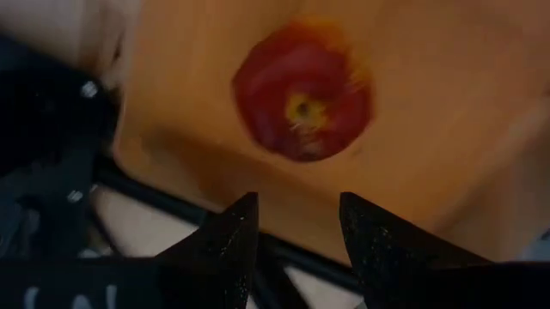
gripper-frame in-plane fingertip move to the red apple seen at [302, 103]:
right: 2 mm; up: 35 mm
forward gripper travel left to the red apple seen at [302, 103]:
34 mm
